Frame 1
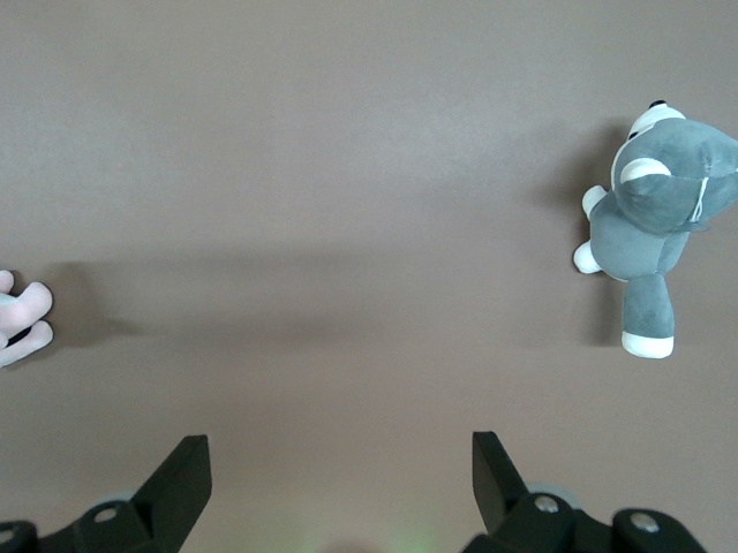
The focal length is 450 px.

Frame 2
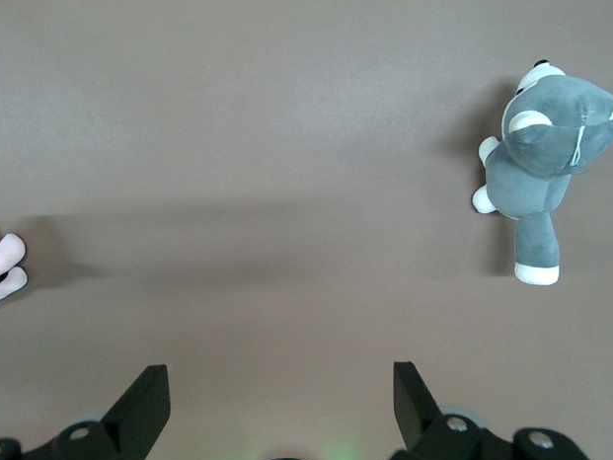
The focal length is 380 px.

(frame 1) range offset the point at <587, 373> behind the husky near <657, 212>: 17.6 centimetres.
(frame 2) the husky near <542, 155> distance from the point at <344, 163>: 25.6 centimetres.
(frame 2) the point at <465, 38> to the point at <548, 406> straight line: 61.6 centimetres.
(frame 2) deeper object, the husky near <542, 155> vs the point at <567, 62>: The point at <567, 62>.
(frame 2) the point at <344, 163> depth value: 57.4 centimetres.
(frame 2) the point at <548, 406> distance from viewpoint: 64.9 centimetres.
